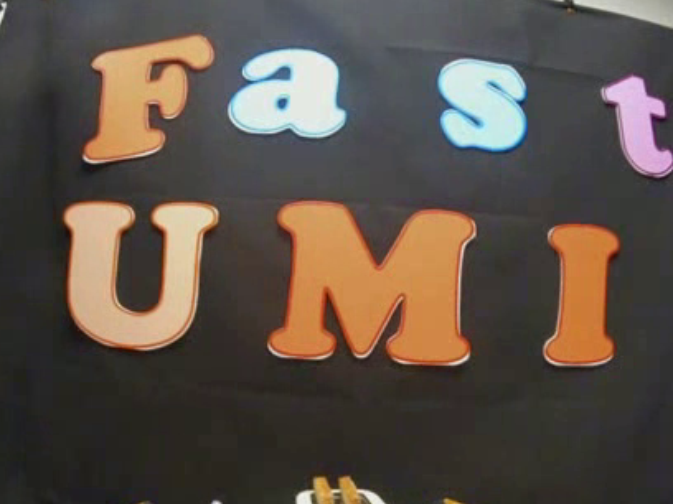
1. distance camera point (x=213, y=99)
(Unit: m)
About 1.009 m.
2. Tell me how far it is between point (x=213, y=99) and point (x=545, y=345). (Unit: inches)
About 32.1 in.
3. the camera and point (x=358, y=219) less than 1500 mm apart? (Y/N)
Y.
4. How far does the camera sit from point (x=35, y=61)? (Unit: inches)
About 39.4 in.
